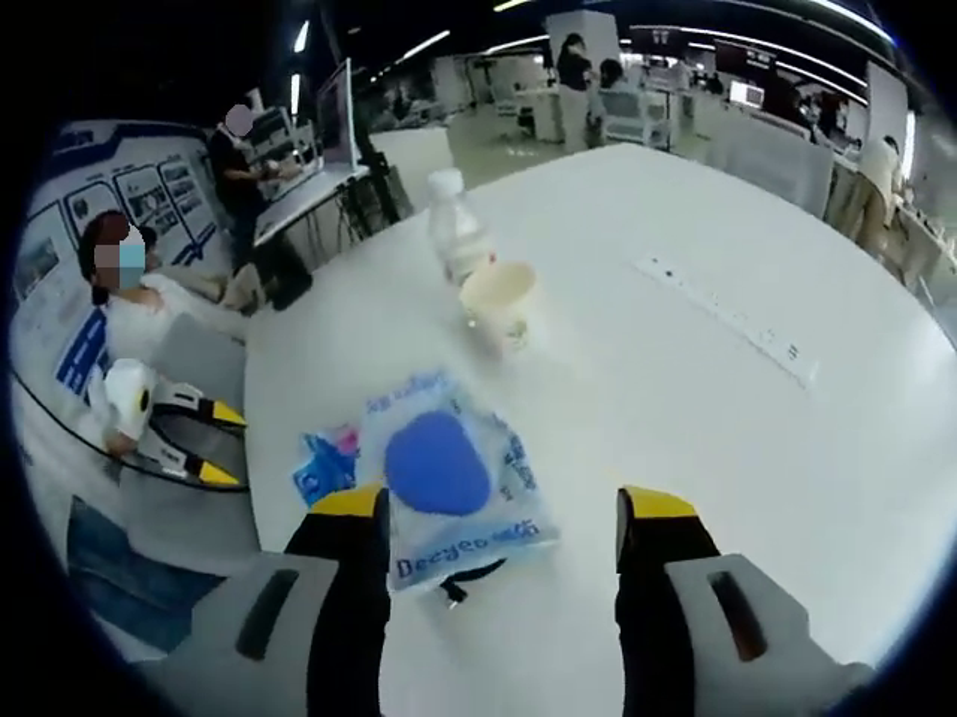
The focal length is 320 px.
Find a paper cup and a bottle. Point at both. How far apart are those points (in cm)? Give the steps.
Paper cup: at (497, 292), depth ~ 28.1 cm
Bottle: at (456, 232), depth ~ 27.4 cm
Difference in the image plane ~ 6.7 cm
Depth difference = 28.1 - 27.4 = 0.7 cm
Distance = sqrt(difference in the image plane**2 + depth difference**2) = sqrt(6.7**2 + 0.7**2) = 6.7 cm
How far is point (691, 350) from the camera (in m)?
0.289
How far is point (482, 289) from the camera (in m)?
0.286
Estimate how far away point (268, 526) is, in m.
0.235
